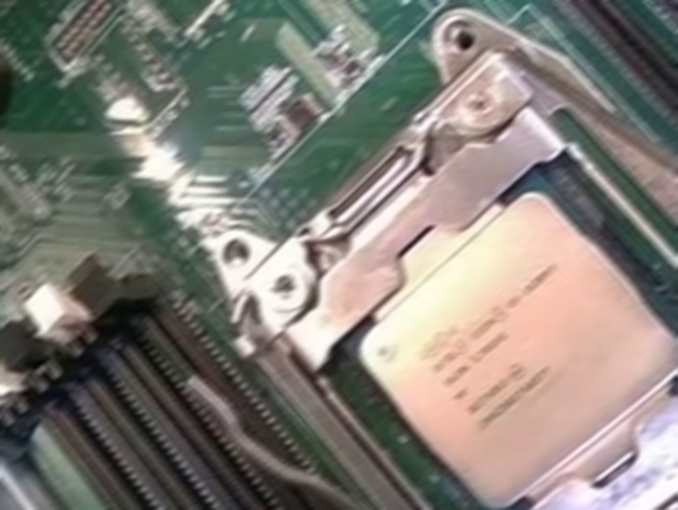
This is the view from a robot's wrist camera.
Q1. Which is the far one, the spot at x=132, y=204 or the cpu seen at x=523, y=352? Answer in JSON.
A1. {"value": "spot at x=132, y=204"}

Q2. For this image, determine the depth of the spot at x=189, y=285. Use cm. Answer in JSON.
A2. {"value_cm": 18.6}

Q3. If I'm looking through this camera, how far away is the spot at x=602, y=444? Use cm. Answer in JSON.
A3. {"value_cm": 15.7}

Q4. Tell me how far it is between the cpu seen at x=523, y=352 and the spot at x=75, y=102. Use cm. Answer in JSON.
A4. {"value_cm": 10.0}

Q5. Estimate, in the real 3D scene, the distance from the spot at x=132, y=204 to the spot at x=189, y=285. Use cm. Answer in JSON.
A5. {"value_cm": 2.0}

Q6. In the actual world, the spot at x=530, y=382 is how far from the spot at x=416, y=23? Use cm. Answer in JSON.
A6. {"value_cm": 6.5}

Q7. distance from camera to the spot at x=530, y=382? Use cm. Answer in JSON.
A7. {"value_cm": 16.0}

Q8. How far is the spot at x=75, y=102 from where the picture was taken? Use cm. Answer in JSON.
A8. {"value_cm": 19.3}

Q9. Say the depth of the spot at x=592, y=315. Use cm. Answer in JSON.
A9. {"value_cm": 15.7}

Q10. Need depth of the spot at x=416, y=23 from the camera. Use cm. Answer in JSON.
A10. {"value_cm": 17.3}

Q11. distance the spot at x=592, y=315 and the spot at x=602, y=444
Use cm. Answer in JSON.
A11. {"value_cm": 2.1}

